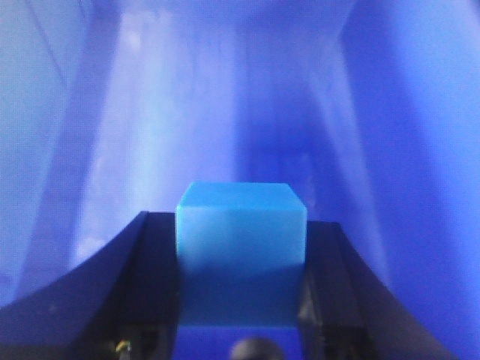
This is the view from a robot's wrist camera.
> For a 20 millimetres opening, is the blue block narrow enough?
No.
